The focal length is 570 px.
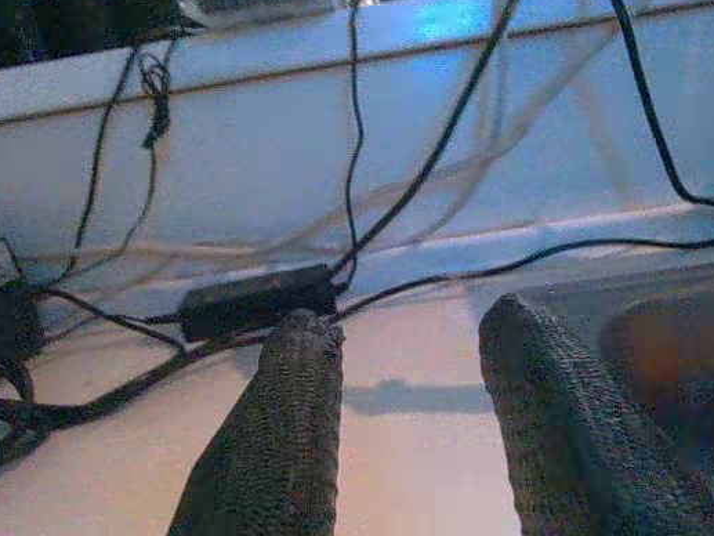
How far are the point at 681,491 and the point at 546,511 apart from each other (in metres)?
0.02

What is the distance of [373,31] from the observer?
0.45 meters

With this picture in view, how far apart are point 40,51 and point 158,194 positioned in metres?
0.17

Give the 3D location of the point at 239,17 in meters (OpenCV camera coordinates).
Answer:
(-0.088, -0.188, 0.432)

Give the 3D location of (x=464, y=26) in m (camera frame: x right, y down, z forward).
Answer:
(0.084, -0.185, 0.436)

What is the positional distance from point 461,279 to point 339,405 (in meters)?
0.43

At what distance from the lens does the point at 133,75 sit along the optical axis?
46.1 centimetres

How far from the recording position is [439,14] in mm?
437

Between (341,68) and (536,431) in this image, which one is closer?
(536,431)

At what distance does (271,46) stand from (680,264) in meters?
0.39

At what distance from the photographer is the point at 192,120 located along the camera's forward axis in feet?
1.58

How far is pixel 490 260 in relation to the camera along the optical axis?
0.51m

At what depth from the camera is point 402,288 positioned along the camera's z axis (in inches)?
19.25

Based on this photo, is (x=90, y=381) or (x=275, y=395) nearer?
(x=275, y=395)

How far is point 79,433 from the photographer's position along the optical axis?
14.40 inches

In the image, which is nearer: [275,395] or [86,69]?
[275,395]

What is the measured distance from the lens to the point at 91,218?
0.52 metres

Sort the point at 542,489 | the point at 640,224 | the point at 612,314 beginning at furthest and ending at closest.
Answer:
the point at 640,224 → the point at 612,314 → the point at 542,489

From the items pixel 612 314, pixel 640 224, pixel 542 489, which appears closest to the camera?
pixel 542 489

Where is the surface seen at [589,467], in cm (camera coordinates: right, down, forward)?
(2.6, 2.3, 6.1)

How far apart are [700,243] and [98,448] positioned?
0.50 meters

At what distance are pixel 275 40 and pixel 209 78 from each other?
6.3cm

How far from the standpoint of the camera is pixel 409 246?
0.51 m
